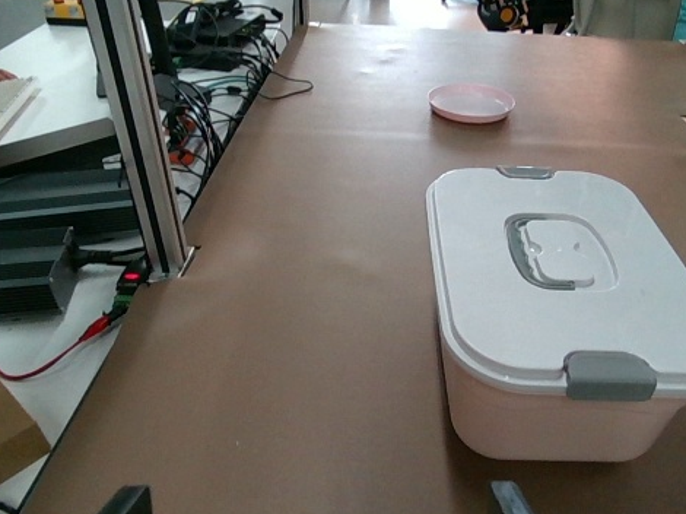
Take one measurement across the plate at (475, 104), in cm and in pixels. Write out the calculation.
Physical size ~ 17.5 cm
Edge pixels: (431, 103), (514, 103)
Apparent size = 514 - 431 = 83 px
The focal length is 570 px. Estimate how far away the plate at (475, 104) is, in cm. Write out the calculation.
Distance = focal length * physical size / apparent size = 570 * 17.5 / 83 = 120.2 cm
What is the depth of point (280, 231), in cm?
83.4
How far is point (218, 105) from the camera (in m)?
1.192
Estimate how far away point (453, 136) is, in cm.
110.8
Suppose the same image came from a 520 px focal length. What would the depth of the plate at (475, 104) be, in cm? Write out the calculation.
Distance = focal length * physical size / apparent size = 520 * 17.5 / 83 = 109.6 cm
